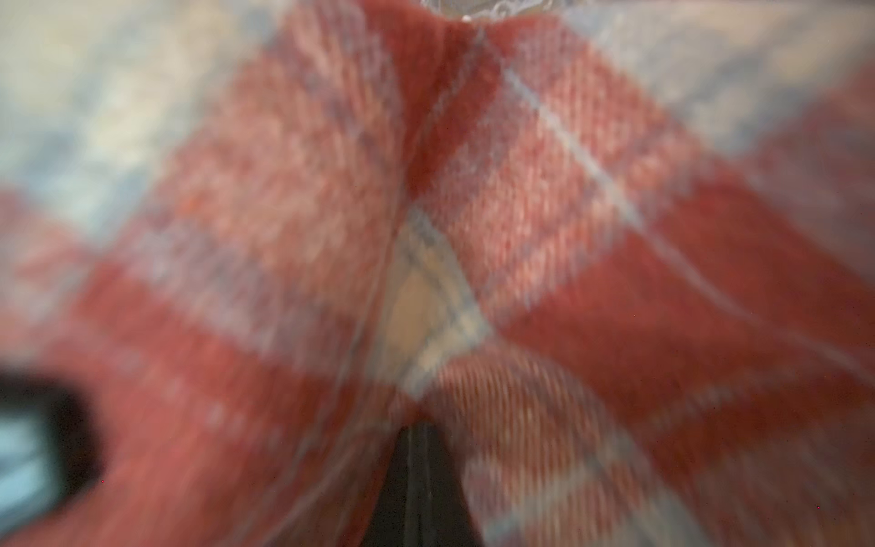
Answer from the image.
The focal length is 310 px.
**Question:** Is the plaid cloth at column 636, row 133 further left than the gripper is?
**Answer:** No

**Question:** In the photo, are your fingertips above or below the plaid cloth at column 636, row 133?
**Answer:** Below

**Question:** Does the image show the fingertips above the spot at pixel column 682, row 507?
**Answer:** Yes

